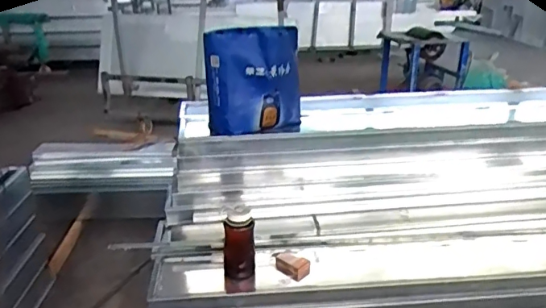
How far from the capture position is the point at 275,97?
1603 mm

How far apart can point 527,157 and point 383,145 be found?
0.662m

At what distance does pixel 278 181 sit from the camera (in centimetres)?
177.6

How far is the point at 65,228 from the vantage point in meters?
2.557

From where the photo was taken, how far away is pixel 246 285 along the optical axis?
1.405 meters

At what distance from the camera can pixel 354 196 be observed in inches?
70.95

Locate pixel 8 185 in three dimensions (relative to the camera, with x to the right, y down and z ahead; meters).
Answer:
(-1.002, 0.117, 1.825)

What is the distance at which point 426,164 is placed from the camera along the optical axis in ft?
5.948

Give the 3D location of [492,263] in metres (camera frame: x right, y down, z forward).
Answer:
(0.737, 0.366, 1.618)

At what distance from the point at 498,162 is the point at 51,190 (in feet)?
7.218

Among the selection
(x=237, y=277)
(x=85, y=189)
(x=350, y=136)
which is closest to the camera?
(x=237, y=277)

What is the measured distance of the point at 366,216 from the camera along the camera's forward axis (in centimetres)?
164.6

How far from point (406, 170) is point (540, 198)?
1.767ft

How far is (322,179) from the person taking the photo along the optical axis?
1764mm

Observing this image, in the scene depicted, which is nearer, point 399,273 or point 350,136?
point 399,273

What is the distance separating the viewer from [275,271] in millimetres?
1488

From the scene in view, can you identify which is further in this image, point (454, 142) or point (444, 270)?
point (454, 142)

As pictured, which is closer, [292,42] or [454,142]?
[292,42]

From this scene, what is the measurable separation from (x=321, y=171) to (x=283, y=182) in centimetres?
14.8

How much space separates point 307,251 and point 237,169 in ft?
1.270

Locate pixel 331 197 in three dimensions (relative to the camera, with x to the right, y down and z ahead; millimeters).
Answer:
(217, 163, 1795)

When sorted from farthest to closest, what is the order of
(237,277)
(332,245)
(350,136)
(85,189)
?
(85,189)
(350,136)
(332,245)
(237,277)

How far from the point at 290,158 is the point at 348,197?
0.270m
